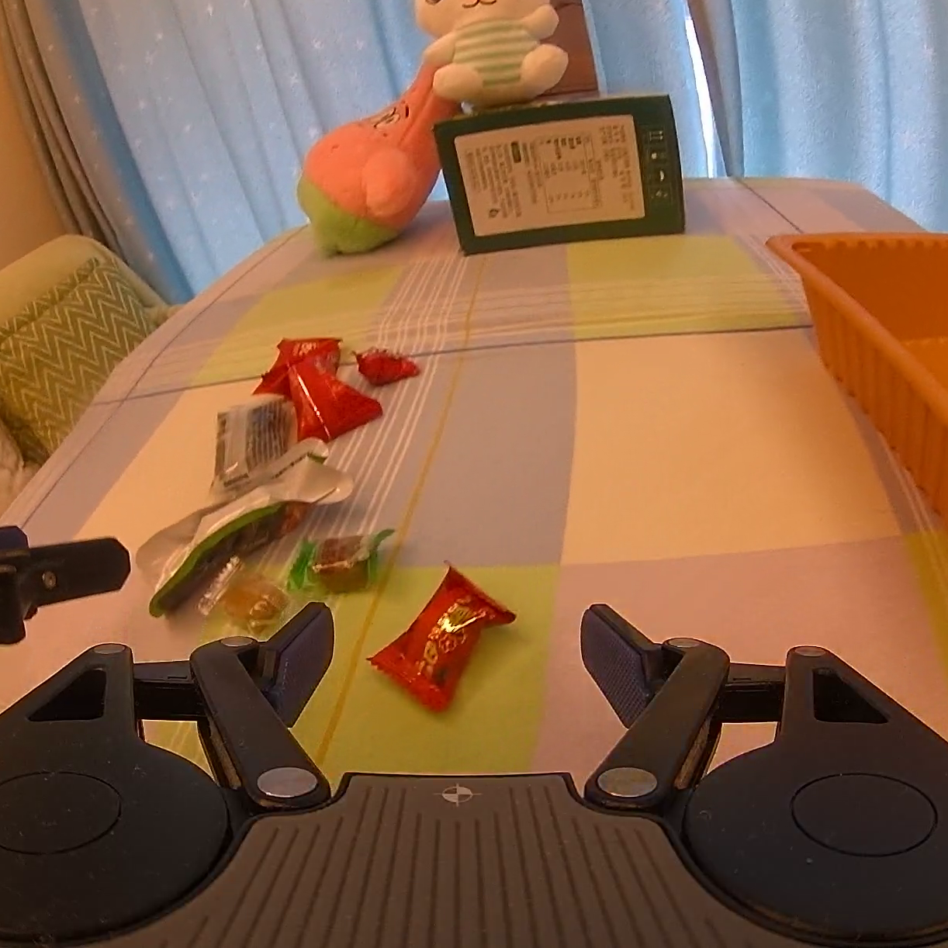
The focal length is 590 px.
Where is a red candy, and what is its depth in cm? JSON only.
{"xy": [443, 634], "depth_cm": 19.1}
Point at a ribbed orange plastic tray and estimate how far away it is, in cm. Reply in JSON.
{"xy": [924, 406], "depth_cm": 16.5}
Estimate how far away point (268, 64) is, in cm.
78.1
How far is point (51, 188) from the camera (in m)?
1.17
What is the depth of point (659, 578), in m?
0.20
